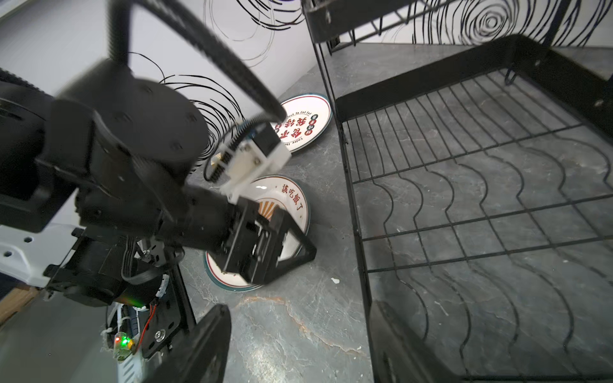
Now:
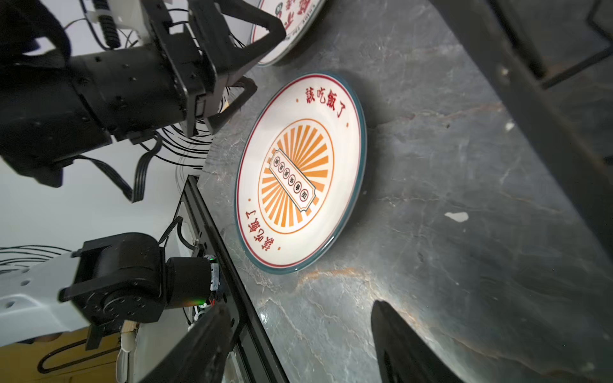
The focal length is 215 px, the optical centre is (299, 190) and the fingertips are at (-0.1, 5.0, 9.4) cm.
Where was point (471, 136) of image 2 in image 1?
[349, 246]
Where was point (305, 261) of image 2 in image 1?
[250, 286]
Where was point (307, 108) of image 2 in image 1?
[281, 194]
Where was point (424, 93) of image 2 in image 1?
[338, 219]
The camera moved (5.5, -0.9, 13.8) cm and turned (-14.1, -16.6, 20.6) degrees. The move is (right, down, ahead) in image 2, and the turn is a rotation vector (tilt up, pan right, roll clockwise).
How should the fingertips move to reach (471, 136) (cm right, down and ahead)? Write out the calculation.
In image 1: (349, 246)
Lens distortion: small
Without the rotation = (349, 246) rotated by (14.1, 16.6, -20.6) degrees = (428, 161)
Parallax in x = 428 - 471 = -43 px
Pixels from centre = 428 - 299 = 129 px
Depth = (focal length * move right - pixels from centre * move ahead) / parallax = (215 * 5.5 - 129 * 13.8) / (-43) = (1182.5 - 1780.2) / (-43) = -597.7 / (-43) = 13.9 cm
Right of the camera ~ 11.1 cm
Down from the camera ~ -3.3 cm
From the fingertips = (right, down, depth) - fingertips = (11.1, -3.3, 13.9) - (-0.1, 5.0, 9.4) = (11.2, -8.3, 4.5) cm
Between the fingers? no
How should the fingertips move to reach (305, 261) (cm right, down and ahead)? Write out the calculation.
In image 1: (250, 286)
Lens distortion: small, but non-square pixels can throw off triangulation
Estimated depth ~ 17.8 cm
Right of the camera ~ 0.5 cm
Down from the camera ~ 5.5 cm
From the fingertips = (right, down, depth) - fingertips = (0.5, 5.5, 17.8) - (-0.1, 5.0, 9.4) = (0.6, 0.5, 8.4) cm
Between the fingers? no
